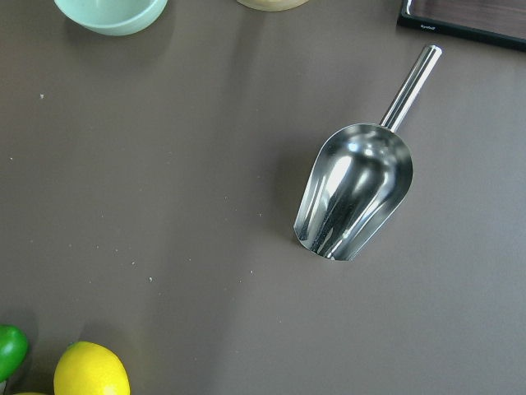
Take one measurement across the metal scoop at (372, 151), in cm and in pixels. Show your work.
Real span ≈ 23.8 cm
Endpoints: (321, 255), (425, 47)
Apparent span = √((425 − 321)² + (255 − 47)²) = 233 px
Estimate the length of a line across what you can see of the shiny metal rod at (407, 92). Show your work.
Real span ≈ 9.2 cm
Endpoints: (387, 128), (435, 45)
Apparent span = √((435 − 387)² + (128 − 45)²) = 96 px
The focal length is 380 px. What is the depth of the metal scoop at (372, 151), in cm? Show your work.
Distance = focal length × real span / apparent span = 380 × 23.8 / 233 = 38.8 cm
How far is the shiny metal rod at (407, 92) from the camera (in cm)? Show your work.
Distance = focal length × real span / apparent span = 380 × 9.2 / 96 = 36.4 cm
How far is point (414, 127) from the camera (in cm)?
43.1
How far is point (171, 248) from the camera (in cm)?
43.0
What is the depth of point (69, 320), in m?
0.428
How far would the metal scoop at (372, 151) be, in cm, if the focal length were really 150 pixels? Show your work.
Distance = focal length × real span / apparent span = 150 × 23.8 / 233 = 15.3 cm
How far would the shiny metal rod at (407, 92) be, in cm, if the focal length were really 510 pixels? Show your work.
Distance = focal length × real span / apparent span = 510 × 9.2 / 96 = 48.9 cm
